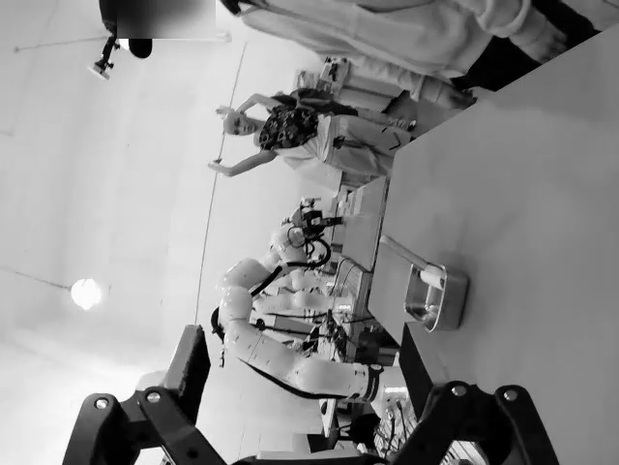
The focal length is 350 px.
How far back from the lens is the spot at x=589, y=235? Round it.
0.3 metres.

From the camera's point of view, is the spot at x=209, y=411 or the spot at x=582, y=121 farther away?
The spot at x=209, y=411.

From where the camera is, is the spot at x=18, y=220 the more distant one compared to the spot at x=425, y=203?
Yes.

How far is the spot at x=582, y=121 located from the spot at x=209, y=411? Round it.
4.1 metres.

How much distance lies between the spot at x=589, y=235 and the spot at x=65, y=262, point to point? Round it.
5.2 metres.

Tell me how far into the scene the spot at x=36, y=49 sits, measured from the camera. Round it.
3.4 metres.

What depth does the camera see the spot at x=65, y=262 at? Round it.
4.0 metres.

